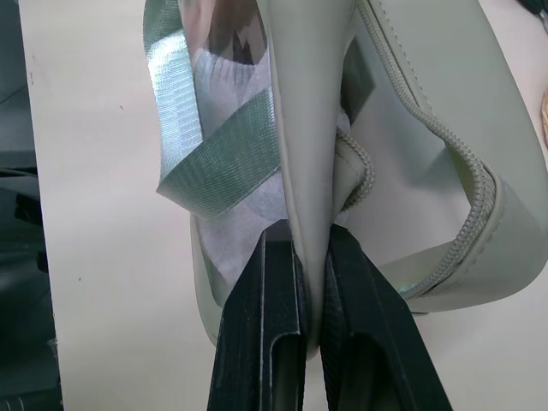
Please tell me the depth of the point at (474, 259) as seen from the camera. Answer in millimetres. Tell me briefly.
Its depth is about 80 mm.

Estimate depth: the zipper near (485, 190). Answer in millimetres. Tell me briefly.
Roughly 75 mm.

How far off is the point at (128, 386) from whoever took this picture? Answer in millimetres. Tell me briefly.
It's 185 mm away.

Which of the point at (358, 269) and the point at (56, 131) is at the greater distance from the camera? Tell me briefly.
Farther: the point at (56, 131)

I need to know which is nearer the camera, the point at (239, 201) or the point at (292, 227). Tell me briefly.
The point at (292, 227) is closer.

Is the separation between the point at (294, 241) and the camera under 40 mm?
no

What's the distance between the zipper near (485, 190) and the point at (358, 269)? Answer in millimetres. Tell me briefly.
About 36 mm apart.

